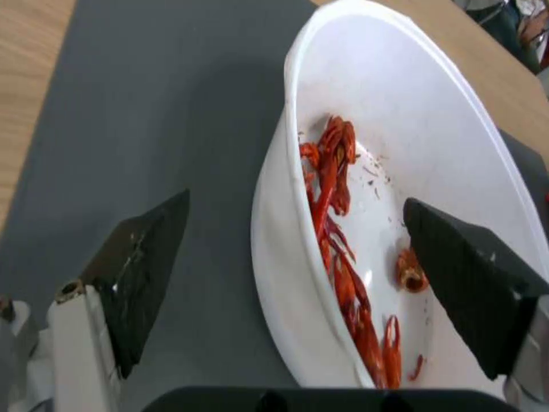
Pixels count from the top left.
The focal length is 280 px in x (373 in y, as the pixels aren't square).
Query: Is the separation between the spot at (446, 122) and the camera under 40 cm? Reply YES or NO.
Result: YES
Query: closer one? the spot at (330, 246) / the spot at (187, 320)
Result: the spot at (187, 320)
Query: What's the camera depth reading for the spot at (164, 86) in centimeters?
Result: It's roughly 21.3 cm from the lens.
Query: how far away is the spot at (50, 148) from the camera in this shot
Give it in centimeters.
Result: Roughly 16.4 cm from the viewpoint.
